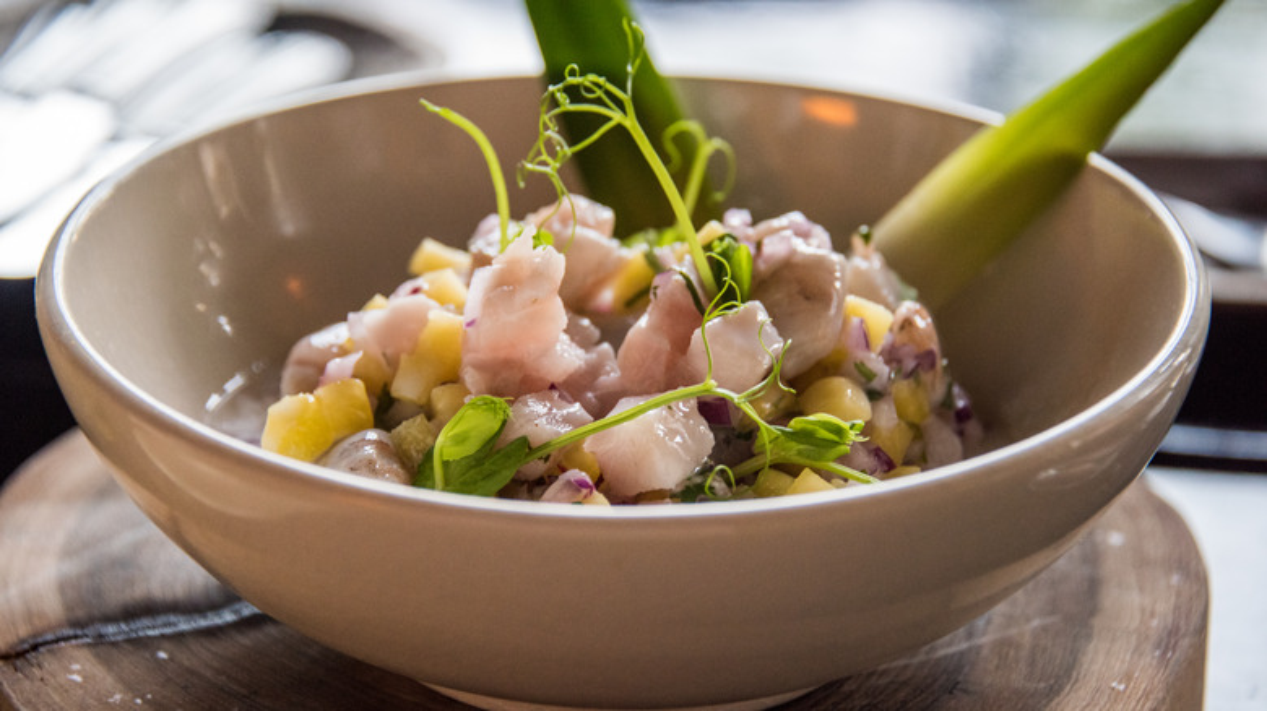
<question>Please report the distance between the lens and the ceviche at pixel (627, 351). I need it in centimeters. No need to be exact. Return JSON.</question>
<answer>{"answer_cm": 31}</answer>
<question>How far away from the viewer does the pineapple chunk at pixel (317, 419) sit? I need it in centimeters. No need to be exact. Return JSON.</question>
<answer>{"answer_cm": 30}</answer>
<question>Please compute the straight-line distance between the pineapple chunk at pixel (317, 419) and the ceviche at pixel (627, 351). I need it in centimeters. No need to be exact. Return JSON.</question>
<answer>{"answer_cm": 5}</answer>
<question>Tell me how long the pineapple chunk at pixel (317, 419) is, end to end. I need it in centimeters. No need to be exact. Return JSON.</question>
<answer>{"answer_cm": 2}</answer>
